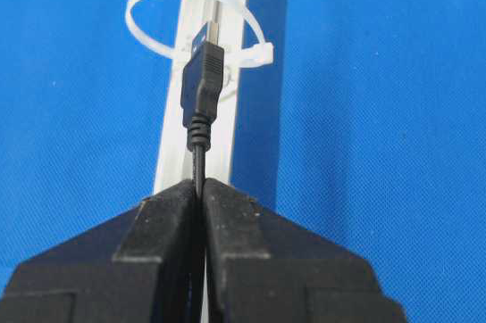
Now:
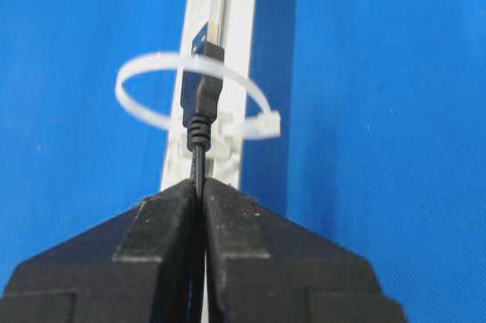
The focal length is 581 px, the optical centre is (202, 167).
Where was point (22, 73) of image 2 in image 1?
[37, 18]
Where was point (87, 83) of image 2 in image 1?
[97, 27]
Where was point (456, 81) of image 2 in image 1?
[438, 28]
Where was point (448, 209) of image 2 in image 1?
[428, 140]
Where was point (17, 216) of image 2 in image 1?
[34, 142]
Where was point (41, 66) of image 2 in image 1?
[55, 12]
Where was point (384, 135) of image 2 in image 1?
[370, 75]
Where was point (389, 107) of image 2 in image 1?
[375, 50]
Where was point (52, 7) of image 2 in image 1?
out of view
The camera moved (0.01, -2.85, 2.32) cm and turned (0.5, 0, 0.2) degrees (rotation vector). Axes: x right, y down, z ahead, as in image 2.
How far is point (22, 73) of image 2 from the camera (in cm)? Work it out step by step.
In image 1: (37, 18)
Lens distortion: small
With the camera's turn undone = (37, 18) rotated by (-0.5, 0, -0.2) degrees = (37, 24)
Shift in y = 24 − 73 = -49 px
Pixels from centre = 24 − 167 = -143 px
Depth = (focal length × move down − pixels from centre × move ahead) / shift = (581 × (-2.85) − (-143) × 2.32) / (-49) = (-1655.85 − (-331.76)) / (-49) = -1324.09 / (-49) = 27.0 cm
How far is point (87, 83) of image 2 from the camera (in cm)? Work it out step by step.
In image 1: (97, 27)
Lens distortion: small
With the camera's turn undone = (97, 27) rotated by (-0.5, 0, -0.2) degrees = (97, 33)
Shift in y = 33 − 83 = -50 px
Pixels from centre = 33 − 167 = -134 px
Depth = (focal length × move down − pixels from centre × move ahead) / shift = (581 × (-2.85) − (-134) × 2.32) / (-50) = (-1655.85 − (-310.88)) / (-50) = -1344.97 / (-50) = 26.9 cm
